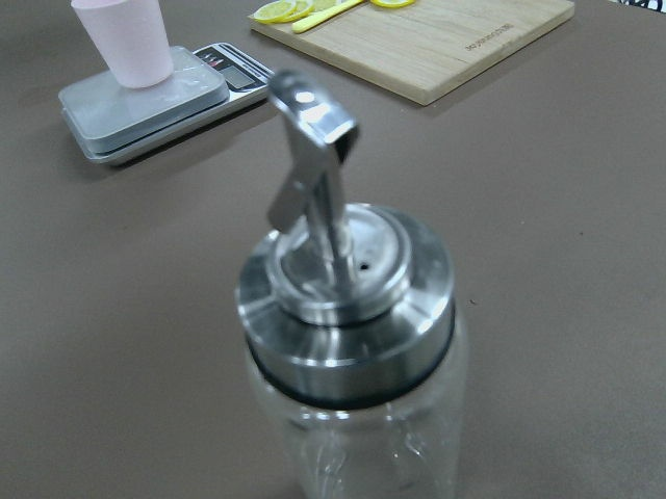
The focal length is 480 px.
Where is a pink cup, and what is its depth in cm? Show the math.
Pixel: (126, 30)
Opposite edges: (96, 46), (165, 30)
Apparent span = sqrt((165 - 96)^2 + (46 - 30)^2) = 71 px
True span: about 6.5 cm
Depth = focal length * true span / apparent span = 480 * 6.5 / 71 = 43.9 cm
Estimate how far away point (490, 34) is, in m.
0.51
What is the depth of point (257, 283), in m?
0.11
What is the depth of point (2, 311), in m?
0.35
